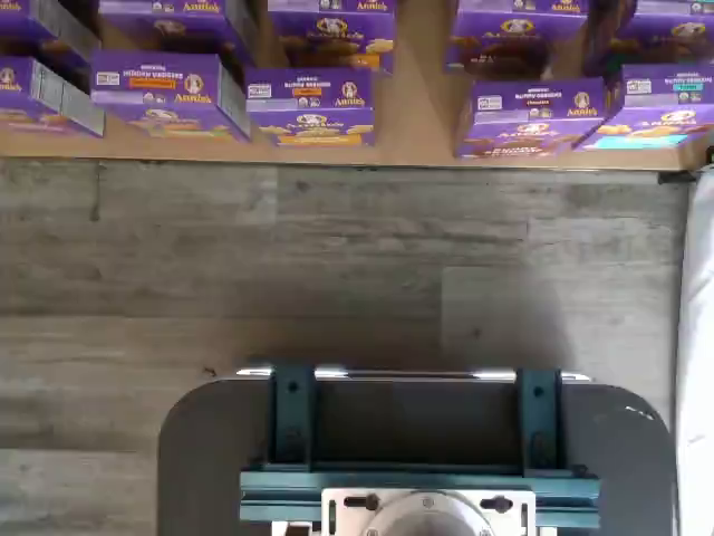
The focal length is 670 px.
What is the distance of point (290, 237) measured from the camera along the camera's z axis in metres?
1.001

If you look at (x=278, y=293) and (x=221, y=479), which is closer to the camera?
(x=221, y=479)

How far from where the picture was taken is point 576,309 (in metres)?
0.984

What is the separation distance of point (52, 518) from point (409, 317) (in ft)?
2.017

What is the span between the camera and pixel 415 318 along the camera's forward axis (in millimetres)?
995

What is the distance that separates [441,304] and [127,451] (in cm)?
51.8

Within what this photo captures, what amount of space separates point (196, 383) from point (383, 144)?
44.8cm

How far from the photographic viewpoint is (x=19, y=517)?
101.8 centimetres

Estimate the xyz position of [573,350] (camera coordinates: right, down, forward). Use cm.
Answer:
(30.3, 10.2, 98.6)

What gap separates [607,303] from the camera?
98.2cm

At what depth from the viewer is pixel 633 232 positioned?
38.51 inches

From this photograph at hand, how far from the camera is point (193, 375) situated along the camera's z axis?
1010 mm

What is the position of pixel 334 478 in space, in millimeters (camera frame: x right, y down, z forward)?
(-28, 172, 587)

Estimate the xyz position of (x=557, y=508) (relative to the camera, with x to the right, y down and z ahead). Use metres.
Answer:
(0.166, 0.198, 0.589)

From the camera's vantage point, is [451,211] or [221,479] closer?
[221,479]

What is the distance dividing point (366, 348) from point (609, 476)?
443 mm

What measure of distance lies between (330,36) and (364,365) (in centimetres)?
46.3

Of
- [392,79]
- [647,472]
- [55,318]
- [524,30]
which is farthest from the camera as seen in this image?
[55,318]

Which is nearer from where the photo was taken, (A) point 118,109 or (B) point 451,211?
(A) point 118,109

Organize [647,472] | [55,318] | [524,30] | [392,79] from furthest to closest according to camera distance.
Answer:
1. [55,318]
2. [392,79]
3. [524,30]
4. [647,472]

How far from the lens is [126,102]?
73.6 centimetres

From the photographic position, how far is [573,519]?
0.588 meters

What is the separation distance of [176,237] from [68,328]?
0.700 feet
